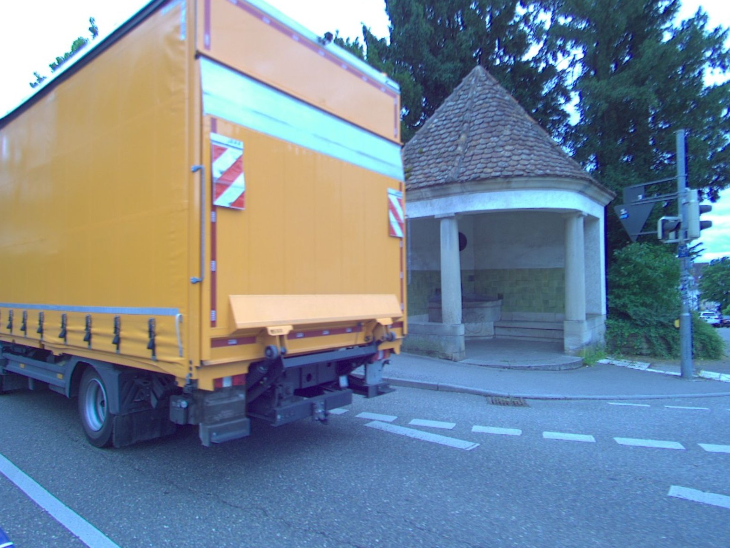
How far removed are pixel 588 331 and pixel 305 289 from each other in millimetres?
8031

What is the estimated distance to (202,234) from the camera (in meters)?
2.87

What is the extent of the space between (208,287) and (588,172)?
807 cm

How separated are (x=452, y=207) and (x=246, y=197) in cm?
219

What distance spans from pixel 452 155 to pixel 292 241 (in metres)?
2.30

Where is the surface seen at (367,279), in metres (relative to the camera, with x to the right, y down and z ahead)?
(0.01, 0.04, 3.14)

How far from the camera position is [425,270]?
3.75 metres

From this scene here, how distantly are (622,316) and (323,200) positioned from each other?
1041 cm

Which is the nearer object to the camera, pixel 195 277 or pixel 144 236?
pixel 195 277

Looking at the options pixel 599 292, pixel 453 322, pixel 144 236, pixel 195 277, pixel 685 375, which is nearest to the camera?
pixel 195 277

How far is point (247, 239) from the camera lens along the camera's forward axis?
8.13 feet

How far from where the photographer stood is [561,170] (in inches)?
326

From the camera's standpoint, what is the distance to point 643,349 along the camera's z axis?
10.3 meters

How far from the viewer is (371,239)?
126 inches

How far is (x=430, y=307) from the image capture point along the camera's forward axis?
3669 mm

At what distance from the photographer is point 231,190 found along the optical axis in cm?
262

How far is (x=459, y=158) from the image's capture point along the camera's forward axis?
14.3 feet

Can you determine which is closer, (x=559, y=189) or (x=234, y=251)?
(x=234, y=251)

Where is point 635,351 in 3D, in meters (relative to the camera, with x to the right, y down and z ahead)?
(5.78, 1.61, 10.40)

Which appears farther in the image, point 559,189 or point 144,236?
point 559,189

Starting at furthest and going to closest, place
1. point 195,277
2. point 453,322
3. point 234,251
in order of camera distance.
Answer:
point 453,322 → point 195,277 → point 234,251

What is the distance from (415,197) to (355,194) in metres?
0.83

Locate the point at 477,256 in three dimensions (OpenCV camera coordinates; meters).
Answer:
(1.05, -0.16, 4.50)
